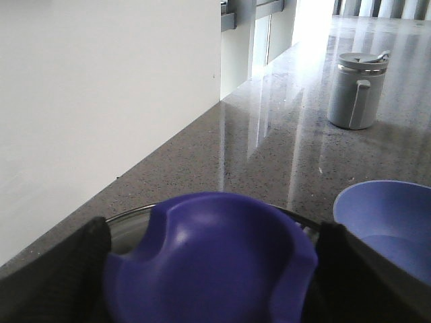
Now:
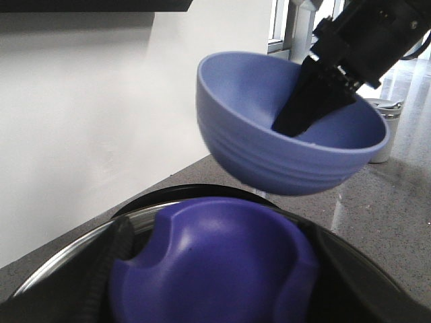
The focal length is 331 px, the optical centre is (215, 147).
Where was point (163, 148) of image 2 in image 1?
[101, 143]
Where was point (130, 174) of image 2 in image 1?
[55, 188]
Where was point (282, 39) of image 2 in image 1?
[226, 1]
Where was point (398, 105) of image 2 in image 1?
[384, 58]
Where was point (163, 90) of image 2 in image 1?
[89, 58]
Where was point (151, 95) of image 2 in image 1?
[70, 67]
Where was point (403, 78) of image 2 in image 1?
[353, 35]
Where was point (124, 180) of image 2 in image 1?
[47, 199]
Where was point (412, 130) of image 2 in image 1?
[384, 87]
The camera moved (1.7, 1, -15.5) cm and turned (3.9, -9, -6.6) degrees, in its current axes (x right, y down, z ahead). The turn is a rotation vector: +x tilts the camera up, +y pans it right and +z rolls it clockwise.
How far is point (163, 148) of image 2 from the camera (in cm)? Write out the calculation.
Match in image 1: (101, 143)
Lens distortion: small
Corrected for the turn = (101, 143) rotated by (-3.9, 9, 6.6) degrees = (156, 156)
Shift in y = 156 - 148 = 8 px, too small to triangulate
Depth by eye ≈ 59.4 cm
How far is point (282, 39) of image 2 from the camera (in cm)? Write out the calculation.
Match in image 1: (226, 1)
Lens distortion: small
Corrected for the turn = (226, 1) rotated by (-3.9, 9, 6.6) degrees = (293, 30)
Shift in x = 293 - 282 = 11 px
Pixels from centre = 293 - 215 = 78 px
Depth = (focal length · move right - pixels from centre · move ahead) / shift = (331 · 1.7 - 78 · (-15.5)) / 11 = (562.7 - (-1209)) / 11 = 1771.7 / 11 = 161.1 cm
